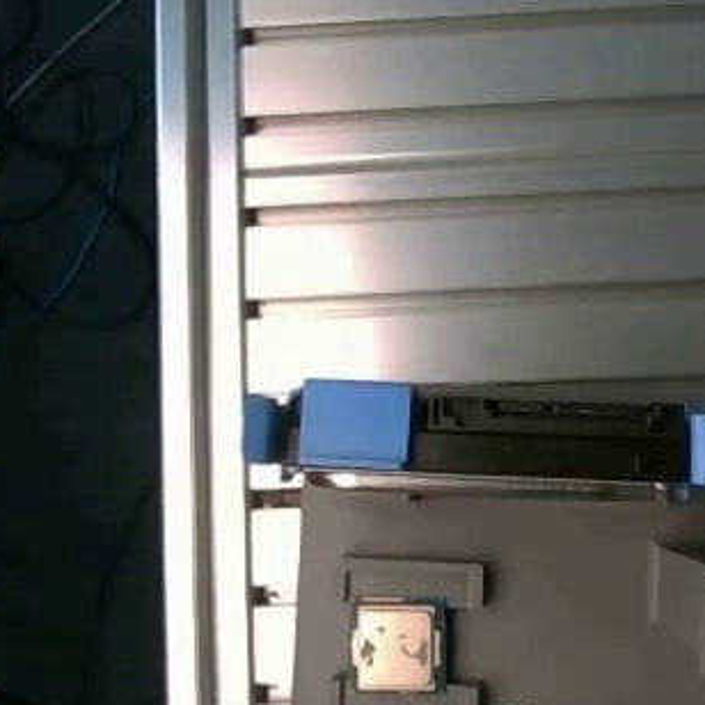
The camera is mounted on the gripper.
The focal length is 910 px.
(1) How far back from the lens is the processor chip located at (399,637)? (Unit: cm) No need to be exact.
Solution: 35
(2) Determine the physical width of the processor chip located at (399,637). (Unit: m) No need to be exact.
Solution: 0.03
